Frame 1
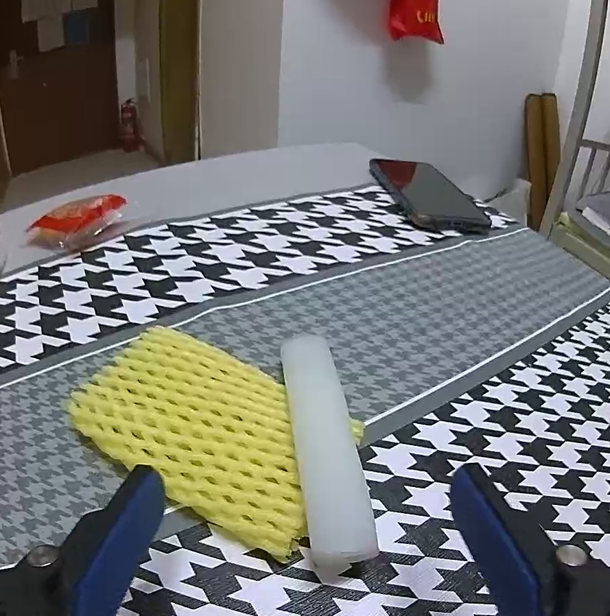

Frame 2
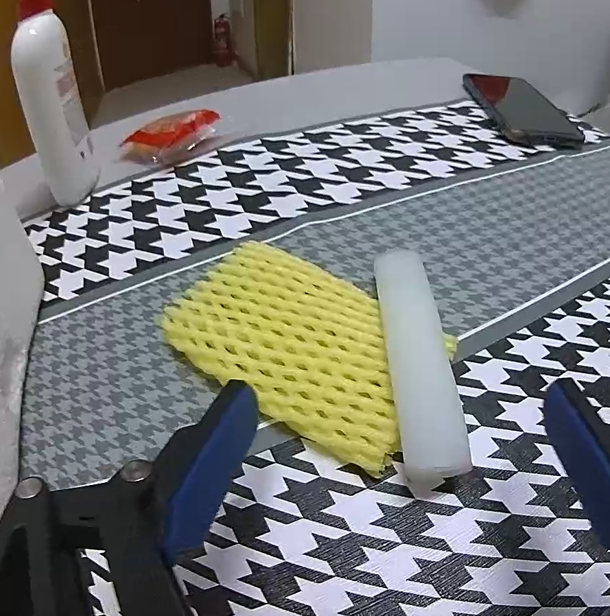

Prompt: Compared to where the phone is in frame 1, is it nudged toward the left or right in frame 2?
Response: right

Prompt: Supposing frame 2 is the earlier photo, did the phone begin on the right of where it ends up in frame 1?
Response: yes

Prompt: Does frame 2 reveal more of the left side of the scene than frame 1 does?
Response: yes

